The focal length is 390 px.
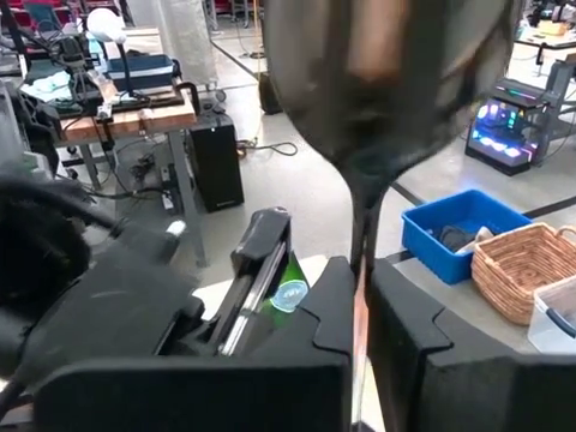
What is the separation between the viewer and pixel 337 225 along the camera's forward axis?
95.97 inches

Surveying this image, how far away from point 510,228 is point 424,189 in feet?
2.591

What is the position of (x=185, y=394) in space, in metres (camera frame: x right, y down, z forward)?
(-0.009, 0.015, 0.035)

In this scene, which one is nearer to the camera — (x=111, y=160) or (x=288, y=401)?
(x=288, y=401)

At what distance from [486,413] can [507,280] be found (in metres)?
1.802

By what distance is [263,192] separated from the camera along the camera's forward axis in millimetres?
2844

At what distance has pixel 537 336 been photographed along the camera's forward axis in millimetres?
1459

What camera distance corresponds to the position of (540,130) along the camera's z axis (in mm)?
2744

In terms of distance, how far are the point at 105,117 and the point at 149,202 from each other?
0.981 metres

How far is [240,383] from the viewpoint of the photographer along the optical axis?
0.111 ft

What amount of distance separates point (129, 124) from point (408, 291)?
5.586 ft

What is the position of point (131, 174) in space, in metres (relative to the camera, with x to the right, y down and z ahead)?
(-1.025, -0.274, 2.657)

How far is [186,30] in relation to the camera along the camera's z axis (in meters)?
3.525

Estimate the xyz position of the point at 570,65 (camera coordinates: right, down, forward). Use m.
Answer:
(1.989, -1.063, 2.549)

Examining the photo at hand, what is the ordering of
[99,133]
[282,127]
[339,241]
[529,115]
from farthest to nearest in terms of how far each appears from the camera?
1. [282,127]
2. [529,115]
3. [339,241]
4. [99,133]

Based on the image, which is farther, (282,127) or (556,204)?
(282,127)

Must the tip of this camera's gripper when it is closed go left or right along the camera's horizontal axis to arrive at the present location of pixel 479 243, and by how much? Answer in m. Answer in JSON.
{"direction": "right", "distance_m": 0.888}

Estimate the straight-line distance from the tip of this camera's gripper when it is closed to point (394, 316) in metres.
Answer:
0.035

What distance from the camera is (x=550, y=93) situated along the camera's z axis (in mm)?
2641

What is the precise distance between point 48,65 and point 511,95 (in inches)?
118.47

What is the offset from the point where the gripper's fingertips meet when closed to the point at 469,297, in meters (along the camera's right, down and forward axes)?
(0.846, 0.367, 1.672)

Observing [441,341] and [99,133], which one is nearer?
[441,341]

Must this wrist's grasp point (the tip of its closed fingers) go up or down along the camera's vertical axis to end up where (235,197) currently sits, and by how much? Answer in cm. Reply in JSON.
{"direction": "up", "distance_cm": 14.5}

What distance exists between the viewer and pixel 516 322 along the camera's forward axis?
1.569m

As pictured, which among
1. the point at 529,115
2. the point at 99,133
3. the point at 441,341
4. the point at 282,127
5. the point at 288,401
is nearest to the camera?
the point at 288,401

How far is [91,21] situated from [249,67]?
336.5cm

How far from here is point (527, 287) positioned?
1.665 metres
